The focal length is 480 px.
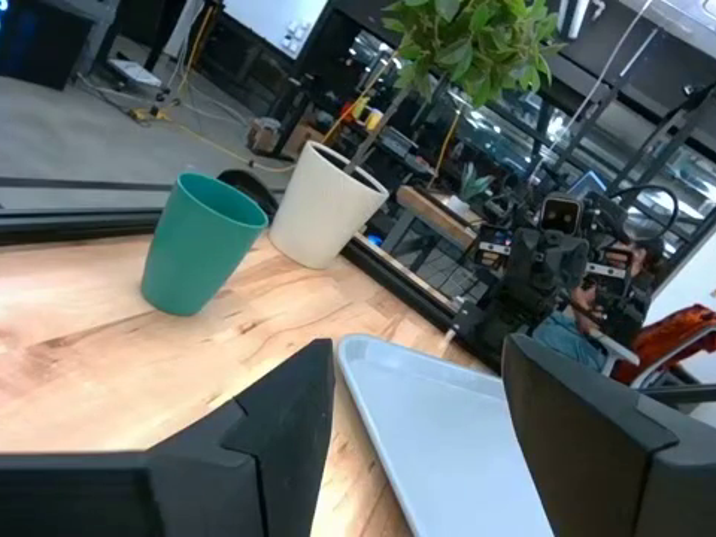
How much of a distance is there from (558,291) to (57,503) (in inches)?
28.85

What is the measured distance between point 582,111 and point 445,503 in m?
4.632

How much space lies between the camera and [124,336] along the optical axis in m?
0.355

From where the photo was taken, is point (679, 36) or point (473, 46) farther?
point (679, 36)

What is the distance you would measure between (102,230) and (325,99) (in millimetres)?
4629

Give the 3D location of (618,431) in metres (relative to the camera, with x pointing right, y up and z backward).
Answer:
(0.035, -0.022, -0.063)

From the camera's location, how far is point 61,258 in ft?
1.280

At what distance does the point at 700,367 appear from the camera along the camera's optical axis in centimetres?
408.8

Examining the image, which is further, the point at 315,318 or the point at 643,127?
the point at 643,127

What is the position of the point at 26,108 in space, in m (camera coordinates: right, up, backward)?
(-1.998, 0.965, -2.951)

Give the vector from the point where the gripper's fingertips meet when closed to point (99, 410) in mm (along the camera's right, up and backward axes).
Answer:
(-168, -65, -181)

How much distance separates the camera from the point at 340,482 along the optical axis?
13.85 inches

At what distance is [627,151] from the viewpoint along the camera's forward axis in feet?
13.727

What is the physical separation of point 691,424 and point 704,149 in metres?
5.179

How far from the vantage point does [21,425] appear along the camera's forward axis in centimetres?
25.6

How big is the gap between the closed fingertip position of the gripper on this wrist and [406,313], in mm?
644

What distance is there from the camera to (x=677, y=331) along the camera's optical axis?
8.180 ft

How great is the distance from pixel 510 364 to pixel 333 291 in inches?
22.08

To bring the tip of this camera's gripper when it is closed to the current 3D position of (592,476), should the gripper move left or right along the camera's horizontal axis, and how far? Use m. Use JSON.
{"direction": "right", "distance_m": 0.021}

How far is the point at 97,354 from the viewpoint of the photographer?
1.073 feet

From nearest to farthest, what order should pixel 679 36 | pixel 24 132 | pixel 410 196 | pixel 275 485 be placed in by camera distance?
pixel 275 485
pixel 410 196
pixel 24 132
pixel 679 36

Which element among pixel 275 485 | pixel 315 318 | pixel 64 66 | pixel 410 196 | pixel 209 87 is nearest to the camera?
pixel 275 485

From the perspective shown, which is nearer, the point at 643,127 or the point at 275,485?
the point at 275,485

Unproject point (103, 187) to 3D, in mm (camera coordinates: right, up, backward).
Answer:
(-1387, 443, -2667)

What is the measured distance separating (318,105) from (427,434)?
15.537ft

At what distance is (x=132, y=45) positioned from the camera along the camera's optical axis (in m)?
4.752

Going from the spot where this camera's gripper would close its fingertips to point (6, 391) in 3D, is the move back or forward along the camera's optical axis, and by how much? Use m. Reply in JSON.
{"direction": "forward", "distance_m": 0.158}
